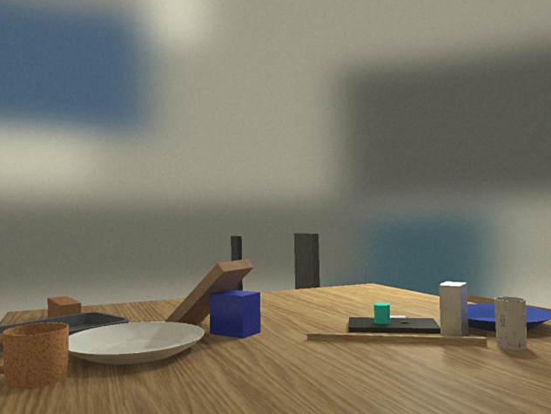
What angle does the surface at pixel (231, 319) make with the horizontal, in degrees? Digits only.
90
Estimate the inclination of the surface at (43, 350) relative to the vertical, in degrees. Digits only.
1
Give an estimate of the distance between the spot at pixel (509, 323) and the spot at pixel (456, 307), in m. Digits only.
0.09
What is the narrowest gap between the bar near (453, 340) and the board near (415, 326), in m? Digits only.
0.06
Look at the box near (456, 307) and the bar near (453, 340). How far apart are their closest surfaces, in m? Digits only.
0.03
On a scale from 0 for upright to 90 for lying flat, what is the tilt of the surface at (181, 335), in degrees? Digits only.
61
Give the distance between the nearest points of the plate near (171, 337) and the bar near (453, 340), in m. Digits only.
0.17
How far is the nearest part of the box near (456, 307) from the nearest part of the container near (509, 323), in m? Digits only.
0.05
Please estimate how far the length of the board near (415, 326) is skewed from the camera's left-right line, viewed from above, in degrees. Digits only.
9
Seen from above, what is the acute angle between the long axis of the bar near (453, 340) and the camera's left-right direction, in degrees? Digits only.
12
